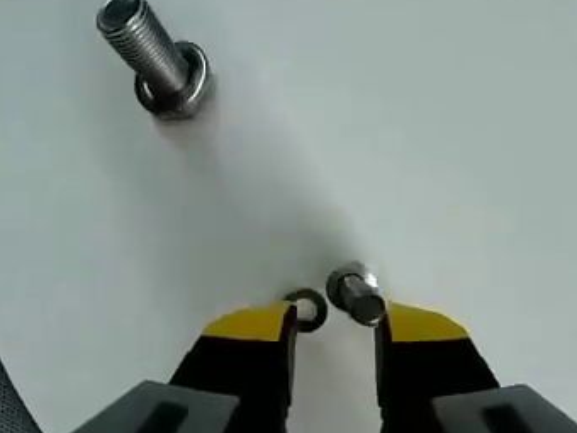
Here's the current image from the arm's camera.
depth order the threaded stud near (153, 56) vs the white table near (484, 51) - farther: The white table
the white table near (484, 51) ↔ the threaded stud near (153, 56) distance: 16.5 cm
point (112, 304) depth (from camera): 16.1 cm
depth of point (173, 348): 15.6 cm
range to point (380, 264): 15.1 cm
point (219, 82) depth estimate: 16.6 cm
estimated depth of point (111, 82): 17.2 cm
